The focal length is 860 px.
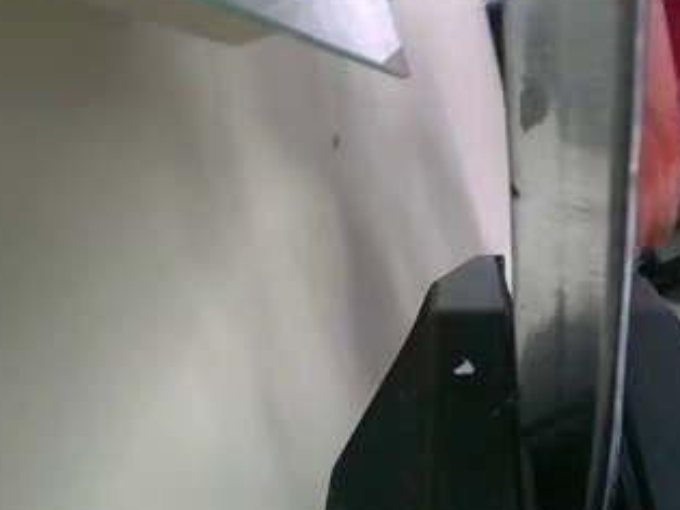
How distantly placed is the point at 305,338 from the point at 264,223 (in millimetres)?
39

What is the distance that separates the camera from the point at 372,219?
348 mm

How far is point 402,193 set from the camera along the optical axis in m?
0.390

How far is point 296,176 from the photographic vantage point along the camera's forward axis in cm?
29.1

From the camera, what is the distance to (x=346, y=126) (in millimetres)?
340

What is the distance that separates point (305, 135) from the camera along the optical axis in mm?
302

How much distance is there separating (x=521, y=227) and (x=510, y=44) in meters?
0.012

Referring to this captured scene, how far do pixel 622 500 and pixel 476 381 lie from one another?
0.015 m

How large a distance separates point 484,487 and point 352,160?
282mm

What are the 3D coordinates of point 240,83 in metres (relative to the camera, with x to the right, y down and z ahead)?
(-0.030, -0.053, 0.264)

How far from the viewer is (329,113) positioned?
1.070 ft

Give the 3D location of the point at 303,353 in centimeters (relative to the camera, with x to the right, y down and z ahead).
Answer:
(-1.1, 3.0, 27.0)

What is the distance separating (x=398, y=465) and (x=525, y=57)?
3.3 cm

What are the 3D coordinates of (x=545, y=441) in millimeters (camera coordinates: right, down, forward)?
(15, 14, 62)

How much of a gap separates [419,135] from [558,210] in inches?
15.41

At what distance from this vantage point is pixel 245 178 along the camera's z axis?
0.256 metres

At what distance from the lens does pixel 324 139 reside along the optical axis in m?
0.318

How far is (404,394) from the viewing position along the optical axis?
73 millimetres
